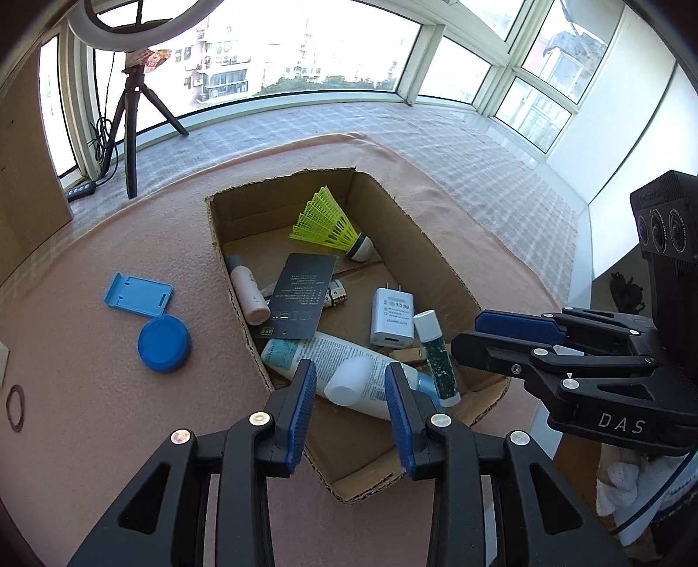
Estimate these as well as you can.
Prompt: How far is the spot at [231, 228] from me, looking through this camera in centimeters? Number only.
Response: 25.3

Prompt: Can you tell how far the spot at [297, 438] is from the camera in centimeters? Number only.
Response: 7.5

Prompt: Does the spot at [400, 289] appear closer to the camera than the spot at [170, 319] in this picture? Reply YES or NO.
Response: NO

Prompt: i need the depth for the spot at [252, 76]
In centimeters, please. Number only.
Response: 42.2

Prompt: What's the distance from my viewpoint to the spot at [285, 452] in centimeters? Number only.
Response: 6.7

Prompt: How far does the camera sit from the spot at [131, 341] in centimeters? Number only.
Response: 18.8

Prompt: Length of the straight line joining the spot at [285, 452] and the spot at [297, 438] in centimeters? Number only.
Response: 0.9

